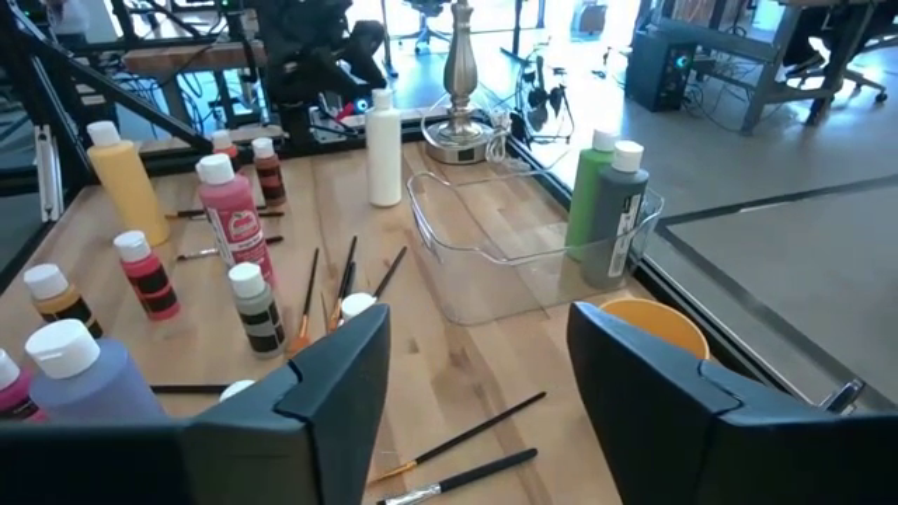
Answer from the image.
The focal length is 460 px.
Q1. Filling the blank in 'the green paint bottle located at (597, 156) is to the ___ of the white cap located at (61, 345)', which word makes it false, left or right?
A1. Left.

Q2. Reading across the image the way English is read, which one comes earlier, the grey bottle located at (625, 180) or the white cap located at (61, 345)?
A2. The white cap.

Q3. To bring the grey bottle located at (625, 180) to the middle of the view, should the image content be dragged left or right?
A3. Left.

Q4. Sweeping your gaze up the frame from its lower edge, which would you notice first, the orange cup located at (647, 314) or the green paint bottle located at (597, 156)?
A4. The orange cup.

